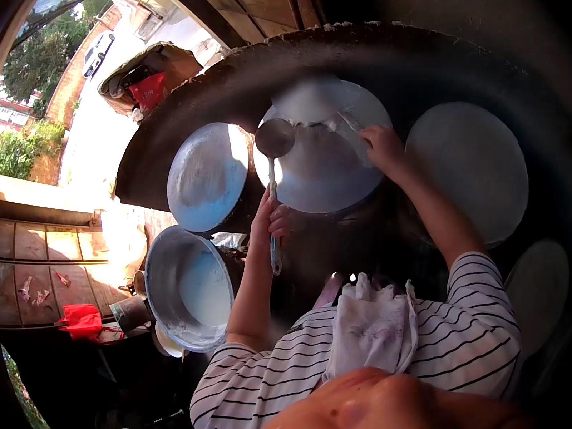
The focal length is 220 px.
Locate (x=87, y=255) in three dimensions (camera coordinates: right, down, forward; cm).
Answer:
(-219.9, 48.0, 166.4)

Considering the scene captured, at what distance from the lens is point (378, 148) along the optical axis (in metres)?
0.389

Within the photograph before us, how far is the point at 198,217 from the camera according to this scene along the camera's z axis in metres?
0.664

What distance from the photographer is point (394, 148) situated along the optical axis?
38.9cm

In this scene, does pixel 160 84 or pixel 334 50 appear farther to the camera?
pixel 160 84

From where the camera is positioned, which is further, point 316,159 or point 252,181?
point 252,181

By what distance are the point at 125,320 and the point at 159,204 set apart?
1.157 metres

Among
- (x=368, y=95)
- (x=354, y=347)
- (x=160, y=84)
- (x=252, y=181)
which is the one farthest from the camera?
(x=160, y=84)

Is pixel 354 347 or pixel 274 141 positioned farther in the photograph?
pixel 274 141

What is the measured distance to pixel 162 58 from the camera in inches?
46.42

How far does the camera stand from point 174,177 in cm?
73.4

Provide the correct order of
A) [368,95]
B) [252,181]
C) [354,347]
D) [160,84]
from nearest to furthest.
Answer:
1. [354,347]
2. [368,95]
3. [252,181]
4. [160,84]

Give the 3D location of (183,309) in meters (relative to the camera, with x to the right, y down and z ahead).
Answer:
(-0.521, 0.488, 0.956)

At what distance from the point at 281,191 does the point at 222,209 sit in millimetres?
199

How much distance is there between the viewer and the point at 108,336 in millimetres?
1195

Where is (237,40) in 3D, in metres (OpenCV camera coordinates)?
(-0.437, -1.580, 1.494)

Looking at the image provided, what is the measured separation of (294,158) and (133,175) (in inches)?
30.80

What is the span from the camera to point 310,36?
45.8 cm

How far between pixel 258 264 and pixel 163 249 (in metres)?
0.735

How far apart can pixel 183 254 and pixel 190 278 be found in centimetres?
12.5

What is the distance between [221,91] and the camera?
726 mm

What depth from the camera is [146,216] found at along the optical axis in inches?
82.85

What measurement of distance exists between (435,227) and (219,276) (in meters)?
0.868
